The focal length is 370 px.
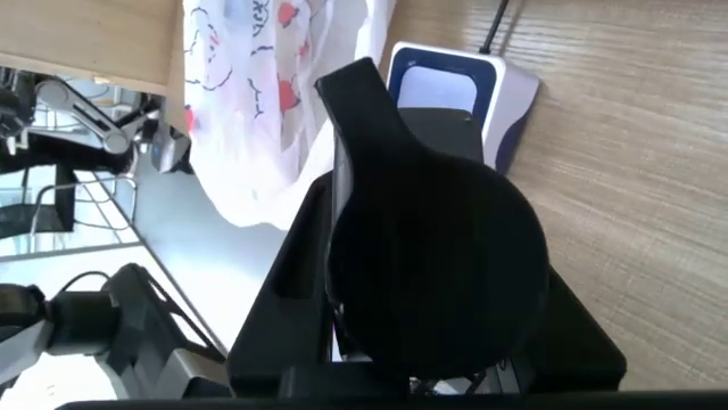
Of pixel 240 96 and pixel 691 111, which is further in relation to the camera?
pixel 240 96

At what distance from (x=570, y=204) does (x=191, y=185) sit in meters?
2.172

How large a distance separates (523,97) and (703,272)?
15.0cm

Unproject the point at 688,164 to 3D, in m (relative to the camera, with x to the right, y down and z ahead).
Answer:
(0.193, -0.024, 0.219)

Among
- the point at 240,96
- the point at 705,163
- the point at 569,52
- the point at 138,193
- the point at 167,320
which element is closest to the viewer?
the point at 705,163

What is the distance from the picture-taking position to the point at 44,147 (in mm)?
1961

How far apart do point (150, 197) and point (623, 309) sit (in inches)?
109.76

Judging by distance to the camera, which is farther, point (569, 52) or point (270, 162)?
point (270, 162)

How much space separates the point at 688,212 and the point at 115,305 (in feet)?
2.079

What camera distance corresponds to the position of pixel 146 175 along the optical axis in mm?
2562

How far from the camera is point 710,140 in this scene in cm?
21.3

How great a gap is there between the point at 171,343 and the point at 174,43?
1.821 ft

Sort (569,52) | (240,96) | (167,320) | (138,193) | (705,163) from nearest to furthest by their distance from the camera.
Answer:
1. (705,163)
2. (569,52)
3. (240,96)
4. (167,320)
5. (138,193)

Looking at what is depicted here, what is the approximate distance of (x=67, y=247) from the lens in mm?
2541

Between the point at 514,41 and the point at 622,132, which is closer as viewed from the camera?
the point at 622,132

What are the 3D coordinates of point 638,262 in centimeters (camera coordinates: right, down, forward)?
(17.4, 3.6, 23.4)

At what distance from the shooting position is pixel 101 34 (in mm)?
632

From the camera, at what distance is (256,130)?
0.424 meters

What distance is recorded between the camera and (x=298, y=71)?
0.440 metres

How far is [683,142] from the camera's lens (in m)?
0.221

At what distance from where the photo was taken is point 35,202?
2.308 metres

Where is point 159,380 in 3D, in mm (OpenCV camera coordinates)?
(-242, 209, 438)
